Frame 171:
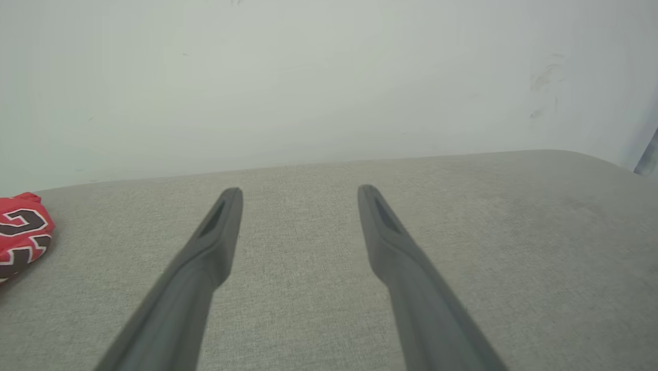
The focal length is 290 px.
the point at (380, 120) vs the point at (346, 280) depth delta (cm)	41.6
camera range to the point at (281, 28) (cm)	53.8
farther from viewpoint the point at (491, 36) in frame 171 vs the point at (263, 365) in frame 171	point at (491, 36) in frame 171
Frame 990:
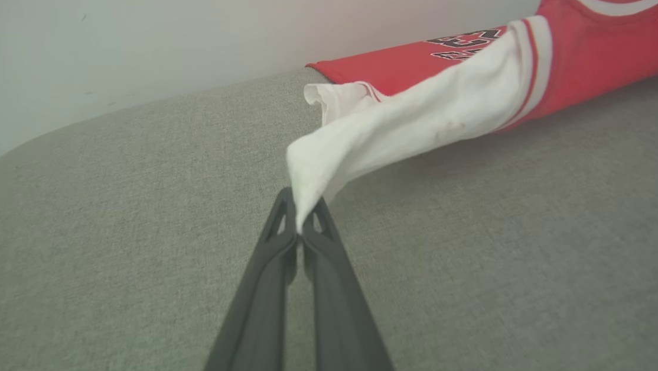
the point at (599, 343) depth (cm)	13.0
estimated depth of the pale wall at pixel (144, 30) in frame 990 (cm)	39.2
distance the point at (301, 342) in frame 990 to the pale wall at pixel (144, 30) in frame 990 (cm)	47.0
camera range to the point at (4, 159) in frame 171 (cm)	52.7
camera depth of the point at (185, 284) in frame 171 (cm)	6.6
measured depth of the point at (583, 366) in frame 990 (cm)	12.6
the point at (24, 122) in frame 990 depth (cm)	44.1
